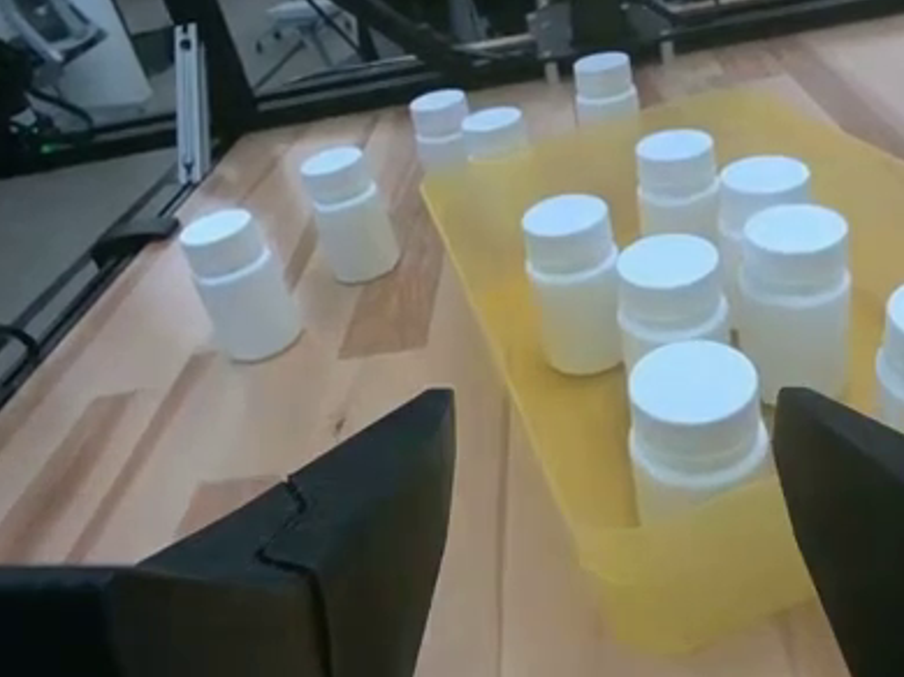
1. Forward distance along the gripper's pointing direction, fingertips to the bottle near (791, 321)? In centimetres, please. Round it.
around 15 centimetres
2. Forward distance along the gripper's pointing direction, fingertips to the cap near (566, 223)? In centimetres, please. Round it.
around 19 centimetres
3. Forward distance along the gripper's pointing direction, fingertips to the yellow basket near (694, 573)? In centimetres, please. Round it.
around 6 centimetres
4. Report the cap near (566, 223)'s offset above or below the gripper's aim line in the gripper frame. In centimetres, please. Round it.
3 centimetres down
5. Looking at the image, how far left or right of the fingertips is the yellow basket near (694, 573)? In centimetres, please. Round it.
3 centimetres right
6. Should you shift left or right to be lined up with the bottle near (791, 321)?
right
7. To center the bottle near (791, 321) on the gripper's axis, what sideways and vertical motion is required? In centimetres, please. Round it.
8 centimetres right, 5 centimetres down
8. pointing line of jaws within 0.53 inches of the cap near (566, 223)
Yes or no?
no
